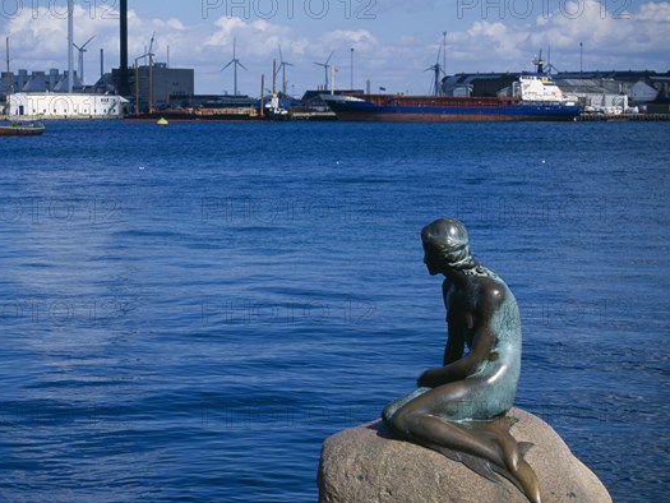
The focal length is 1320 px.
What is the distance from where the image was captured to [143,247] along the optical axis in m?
28.7

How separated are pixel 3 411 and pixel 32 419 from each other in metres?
0.43

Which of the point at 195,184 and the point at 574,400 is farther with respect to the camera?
the point at 195,184

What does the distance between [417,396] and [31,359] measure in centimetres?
992

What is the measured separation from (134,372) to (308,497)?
492 centimetres

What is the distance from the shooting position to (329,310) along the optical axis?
1914 centimetres

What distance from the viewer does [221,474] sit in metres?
11.2

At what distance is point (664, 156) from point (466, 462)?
7234cm

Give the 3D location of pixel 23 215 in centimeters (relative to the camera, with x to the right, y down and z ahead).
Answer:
(-912, -107, 3866)

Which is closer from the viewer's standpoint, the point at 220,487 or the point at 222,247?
the point at 220,487

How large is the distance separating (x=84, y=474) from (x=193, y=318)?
7397mm

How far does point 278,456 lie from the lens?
38.1 feet

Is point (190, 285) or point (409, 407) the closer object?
point (409, 407)

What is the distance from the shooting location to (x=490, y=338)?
6615 mm

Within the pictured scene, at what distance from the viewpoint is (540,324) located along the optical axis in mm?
18129

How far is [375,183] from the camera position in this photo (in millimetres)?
54475

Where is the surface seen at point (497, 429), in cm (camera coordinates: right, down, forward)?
(81, 89, 662)

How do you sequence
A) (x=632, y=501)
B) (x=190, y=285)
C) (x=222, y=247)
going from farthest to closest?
(x=222, y=247) > (x=190, y=285) > (x=632, y=501)

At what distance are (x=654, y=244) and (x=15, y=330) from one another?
1596 centimetres

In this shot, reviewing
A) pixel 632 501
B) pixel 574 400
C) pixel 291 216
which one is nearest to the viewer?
pixel 632 501

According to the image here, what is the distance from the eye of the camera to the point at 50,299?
802 inches

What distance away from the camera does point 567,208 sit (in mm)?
40230

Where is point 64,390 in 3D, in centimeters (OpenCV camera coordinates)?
(-289, 148, 1413)
